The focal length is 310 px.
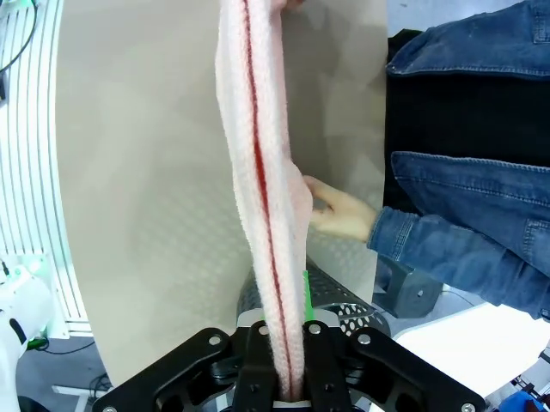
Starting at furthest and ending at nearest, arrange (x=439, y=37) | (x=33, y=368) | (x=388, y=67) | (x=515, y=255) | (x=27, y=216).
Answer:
(x=33, y=368)
(x=27, y=216)
(x=388, y=67)
(x=439, y=37)
(x=515, y=255)

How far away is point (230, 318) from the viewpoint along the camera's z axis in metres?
0.579

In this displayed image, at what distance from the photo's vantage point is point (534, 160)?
10.41 inches

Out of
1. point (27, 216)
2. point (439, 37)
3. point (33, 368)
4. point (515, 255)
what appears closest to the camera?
point (515, 255)

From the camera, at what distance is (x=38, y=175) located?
0.547 meters

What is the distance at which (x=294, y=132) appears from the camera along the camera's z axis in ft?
1.692

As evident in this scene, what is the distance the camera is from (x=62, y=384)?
4.984 feet

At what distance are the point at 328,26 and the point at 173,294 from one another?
564 mm

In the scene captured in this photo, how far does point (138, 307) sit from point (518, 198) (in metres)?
0.633

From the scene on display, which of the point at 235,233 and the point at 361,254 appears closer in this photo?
the point at 235,233

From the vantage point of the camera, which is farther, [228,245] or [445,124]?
[228,245]

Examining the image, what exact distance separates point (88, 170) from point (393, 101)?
54.8cm

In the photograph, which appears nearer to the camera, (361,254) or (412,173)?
(412,173)

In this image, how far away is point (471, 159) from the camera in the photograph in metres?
0.354

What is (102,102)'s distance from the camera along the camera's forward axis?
0.430 metres

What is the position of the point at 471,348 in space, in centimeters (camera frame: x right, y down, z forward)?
(65.2, 45.5, 82.5)

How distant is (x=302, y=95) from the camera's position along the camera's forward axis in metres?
0.503

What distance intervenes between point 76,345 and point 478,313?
1997 millimetres

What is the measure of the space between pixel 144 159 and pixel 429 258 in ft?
1.518

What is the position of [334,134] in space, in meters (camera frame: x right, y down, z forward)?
(0.104, -0.138, 0.534)

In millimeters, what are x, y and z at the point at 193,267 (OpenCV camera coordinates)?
(-147, 99, 536)

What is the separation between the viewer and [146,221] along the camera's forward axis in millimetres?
496

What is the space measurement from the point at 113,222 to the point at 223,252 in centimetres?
20.2
